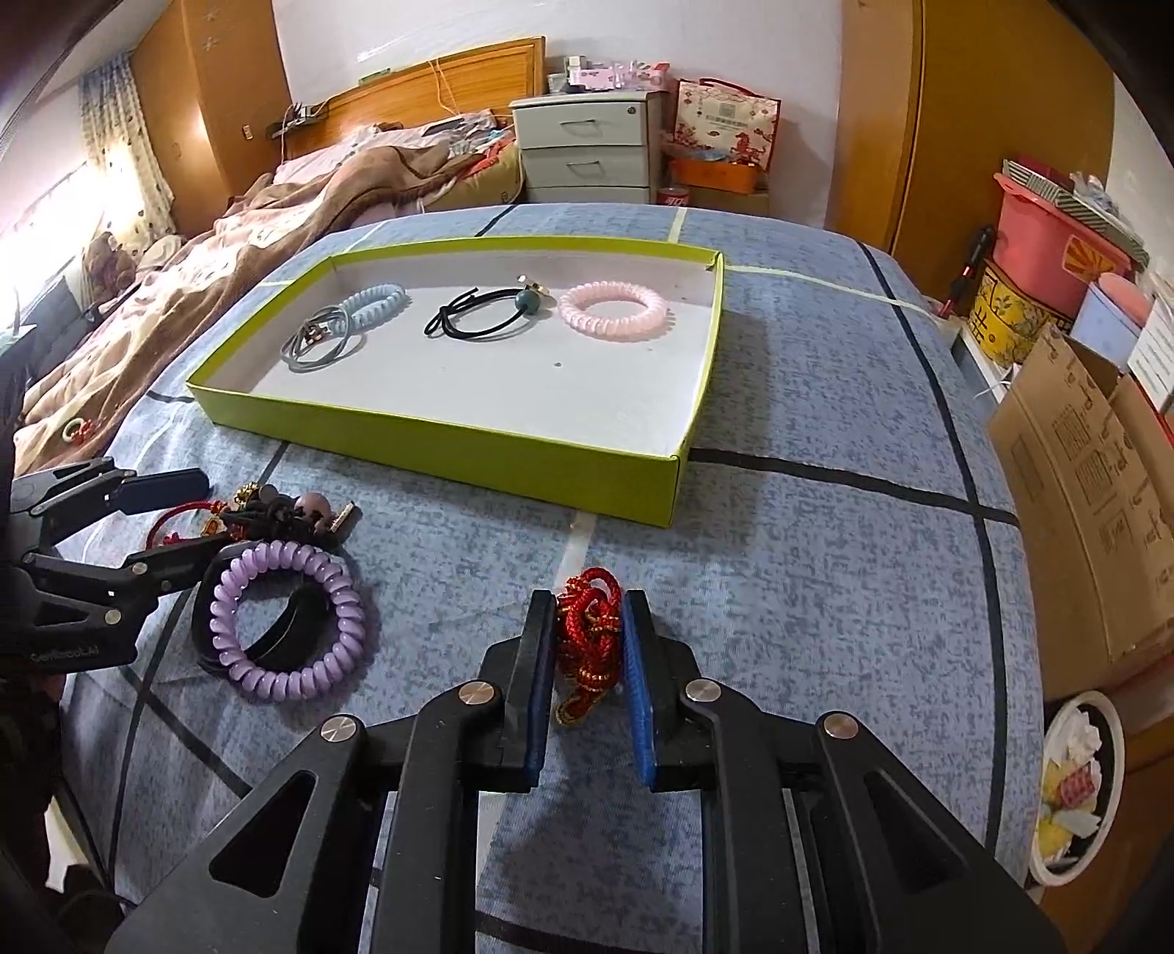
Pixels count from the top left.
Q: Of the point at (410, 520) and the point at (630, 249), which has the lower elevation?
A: point at (410, 520)
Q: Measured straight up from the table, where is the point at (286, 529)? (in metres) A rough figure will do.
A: 0.02
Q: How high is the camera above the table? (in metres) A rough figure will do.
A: 0.12
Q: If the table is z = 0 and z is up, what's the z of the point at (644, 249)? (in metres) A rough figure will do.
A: 0.03
